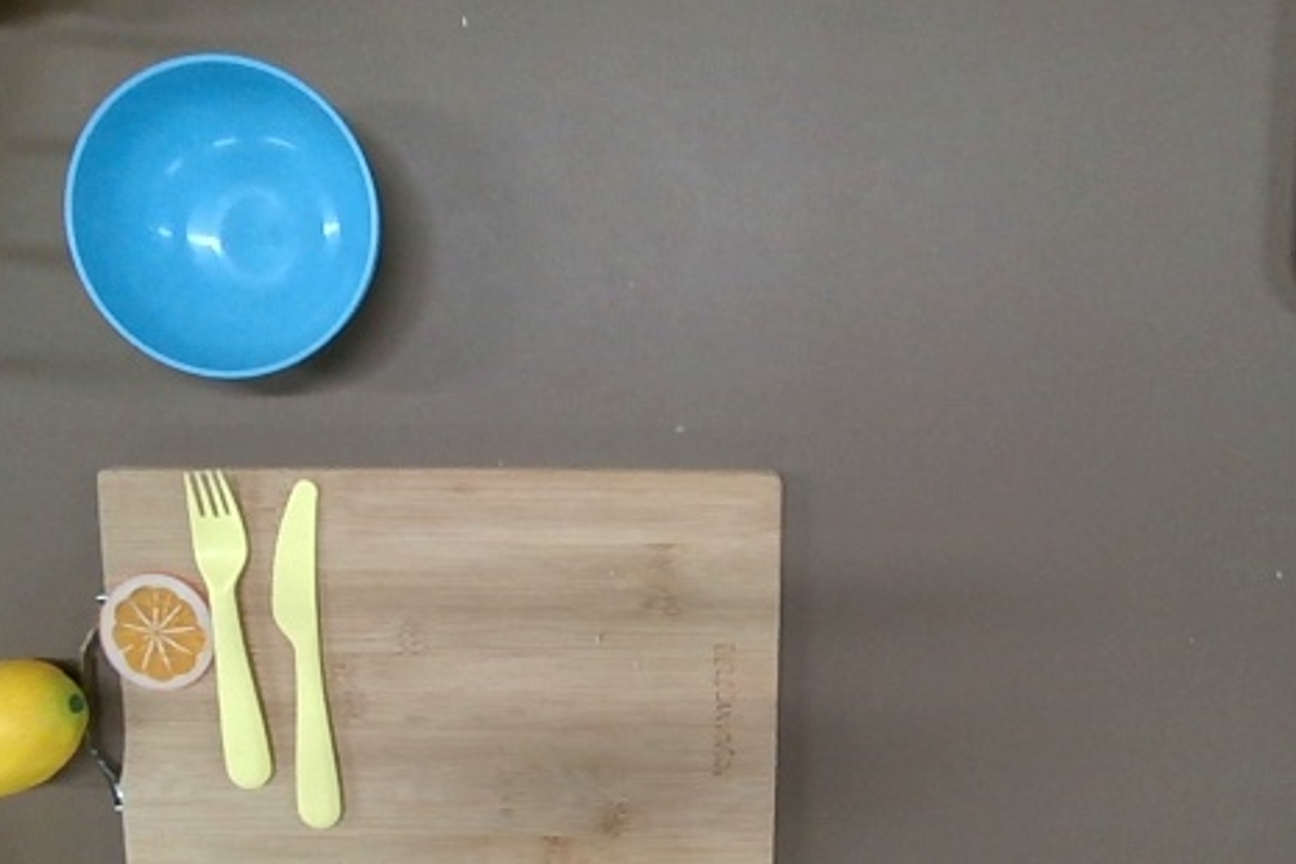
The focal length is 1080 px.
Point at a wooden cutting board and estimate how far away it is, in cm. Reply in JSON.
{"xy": [553, 642], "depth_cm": 53.5}
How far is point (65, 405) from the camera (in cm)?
53.1
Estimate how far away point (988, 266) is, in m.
0.518
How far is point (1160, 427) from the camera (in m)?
0.529
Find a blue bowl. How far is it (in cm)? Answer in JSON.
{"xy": [224, 224], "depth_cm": 50.6}
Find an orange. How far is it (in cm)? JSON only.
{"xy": [157, 620], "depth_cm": 53.1}
